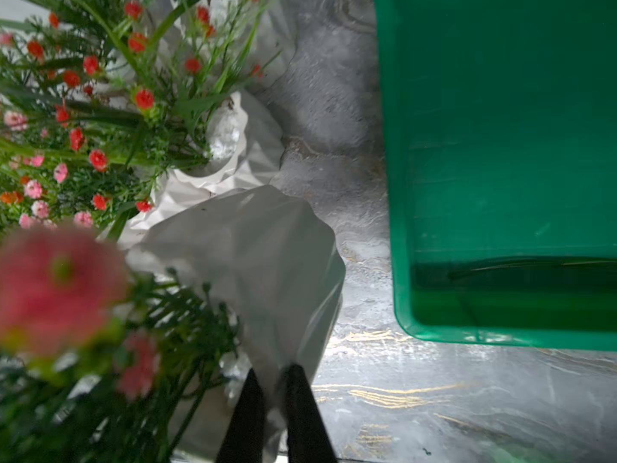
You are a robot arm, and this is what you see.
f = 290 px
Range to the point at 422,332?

About 212 mm.

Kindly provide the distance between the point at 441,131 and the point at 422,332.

Looks like 154 mm.

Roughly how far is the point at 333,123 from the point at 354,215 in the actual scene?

approx 85 mm

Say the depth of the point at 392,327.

About 275 mm from the camera.

